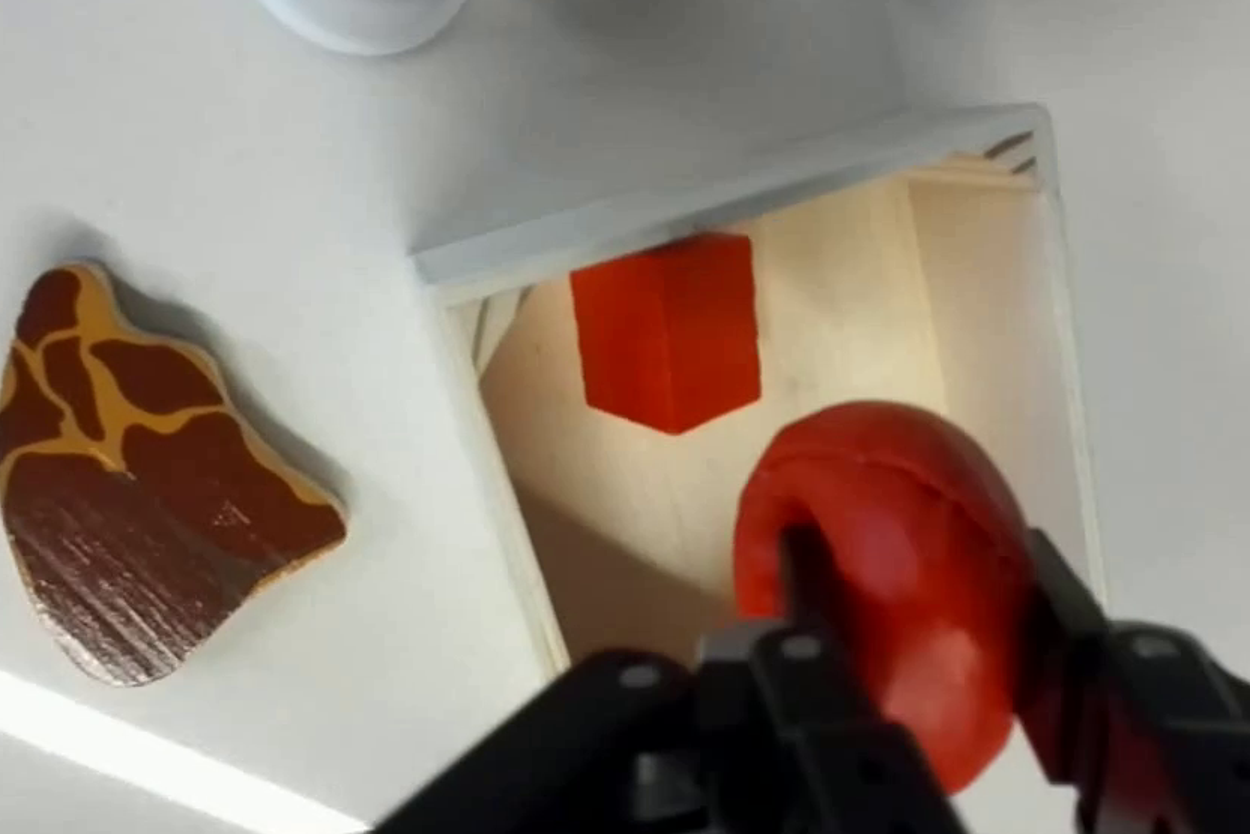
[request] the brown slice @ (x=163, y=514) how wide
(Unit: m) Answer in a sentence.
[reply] The brown slice @ (x=163, y=514) measures 0.07 m across.
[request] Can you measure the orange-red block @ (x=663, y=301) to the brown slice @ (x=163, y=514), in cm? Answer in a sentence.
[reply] The distance from the orange-red block @ (x=663, y=301) to the brown slice @ (x=163, y=514) is 12 cm.
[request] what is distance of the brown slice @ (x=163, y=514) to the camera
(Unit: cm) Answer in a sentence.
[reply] The distance from the camera to the brown slice @ (x=163, y=514) is 24 cm.
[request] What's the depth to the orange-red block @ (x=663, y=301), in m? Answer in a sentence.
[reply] The orange-red block @ (x=663, y=301) sits 0.24 m from the camera.
